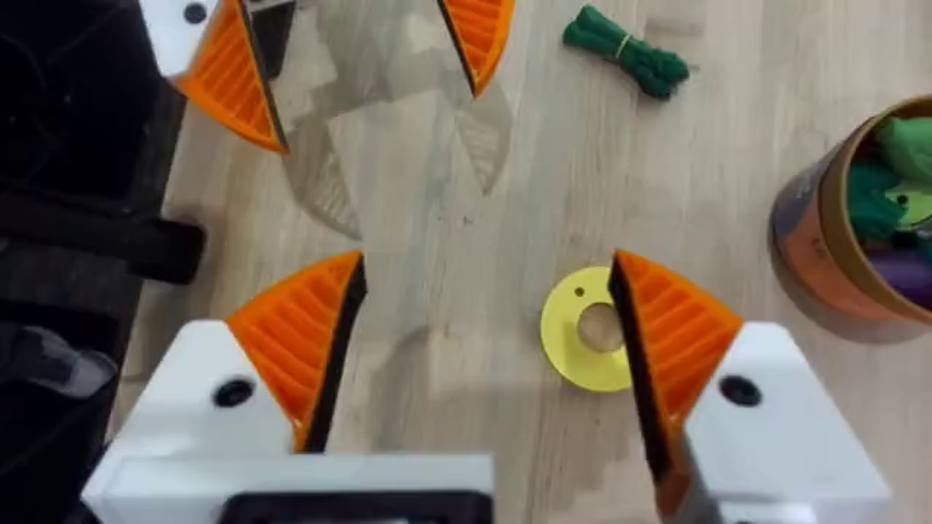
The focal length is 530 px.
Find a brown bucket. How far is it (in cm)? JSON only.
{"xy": [874, 219], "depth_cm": 34.5}
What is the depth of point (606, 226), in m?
0.407
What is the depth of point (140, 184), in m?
1.257
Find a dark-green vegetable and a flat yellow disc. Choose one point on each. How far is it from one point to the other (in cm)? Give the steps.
Dark-green vegetable: pixel (626, 51), depth ≈ 40.8 cm
Flat yellow disc: pixel (586, 334), depth ≈ 39.2 cm
Offset across the image ≈ 21.7 cm
Depth offset = 40.8 - 39.2 = 1.6 cm
Distance = sqrt(offset across the image^2 + depth offset^2) = sqrt(21.7^2 + 1.6^2) = 21.8 cm
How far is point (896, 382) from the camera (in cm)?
38.2
